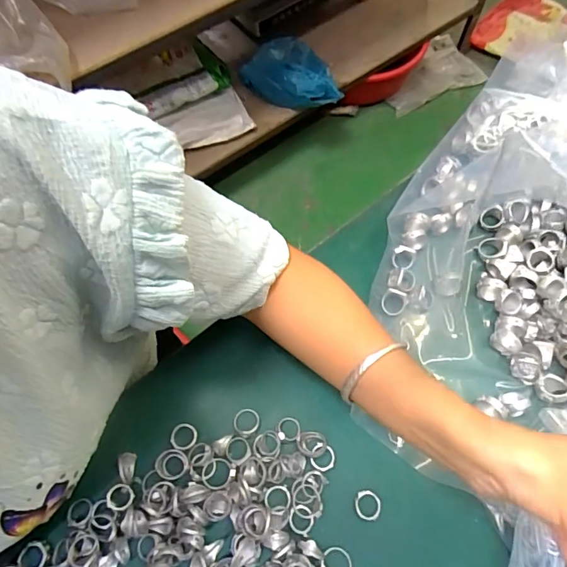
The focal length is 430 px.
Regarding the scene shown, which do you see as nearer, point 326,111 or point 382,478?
point 382,478

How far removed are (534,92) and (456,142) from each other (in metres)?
0.133

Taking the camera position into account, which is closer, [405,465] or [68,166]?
[68,166]

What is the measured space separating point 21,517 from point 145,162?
20.9cm

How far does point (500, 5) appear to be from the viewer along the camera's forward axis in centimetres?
154.1

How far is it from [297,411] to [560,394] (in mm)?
235

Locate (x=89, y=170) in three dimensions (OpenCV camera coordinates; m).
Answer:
(-0.087, -0.050, 0.194)

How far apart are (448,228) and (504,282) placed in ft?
0.266

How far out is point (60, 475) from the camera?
25.6cm

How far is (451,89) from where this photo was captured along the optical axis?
1.425 metres

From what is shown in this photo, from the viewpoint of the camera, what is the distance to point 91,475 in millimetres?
372

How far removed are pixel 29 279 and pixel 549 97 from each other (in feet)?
1.910

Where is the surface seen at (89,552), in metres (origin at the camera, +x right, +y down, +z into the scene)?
(-0.157, 0.218, 0.352)

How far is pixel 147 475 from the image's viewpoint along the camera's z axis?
375mm

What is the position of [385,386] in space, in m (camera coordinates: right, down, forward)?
(0.069, 0.070, 0.294)

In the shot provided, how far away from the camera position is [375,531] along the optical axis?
1.181 feet

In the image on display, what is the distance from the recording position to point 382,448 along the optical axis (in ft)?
1.266

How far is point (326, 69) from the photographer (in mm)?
1180

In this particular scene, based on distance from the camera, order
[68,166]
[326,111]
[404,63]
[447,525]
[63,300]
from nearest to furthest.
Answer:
1. [68,166]
2. [63,300]
3. [447,525]
4. [404,63]
5. [326,111]

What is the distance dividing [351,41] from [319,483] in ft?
4.300

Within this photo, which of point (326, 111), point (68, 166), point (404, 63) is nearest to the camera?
point (68, 166)

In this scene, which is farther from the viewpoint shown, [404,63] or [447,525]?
[404,63]

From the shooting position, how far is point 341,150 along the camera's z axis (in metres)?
1.406
